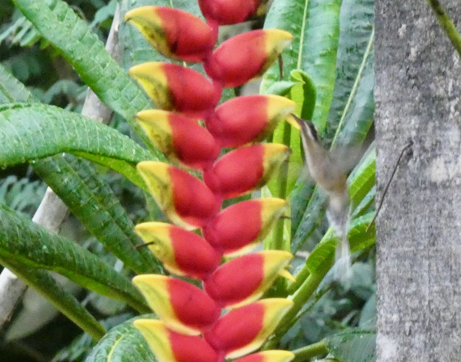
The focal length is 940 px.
Please report the distance between the lens and the hummingbird at (332,188). Answer in cm. Roughly is fine.
81 centimetres
